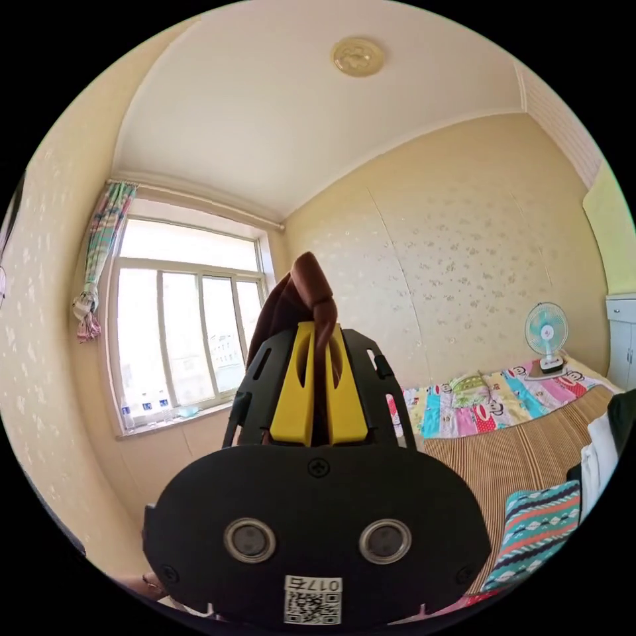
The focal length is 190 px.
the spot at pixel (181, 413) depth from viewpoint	1.20 m
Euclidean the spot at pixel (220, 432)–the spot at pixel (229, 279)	1.69 m
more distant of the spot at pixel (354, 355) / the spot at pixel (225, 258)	The spot at pixel (225, 258)
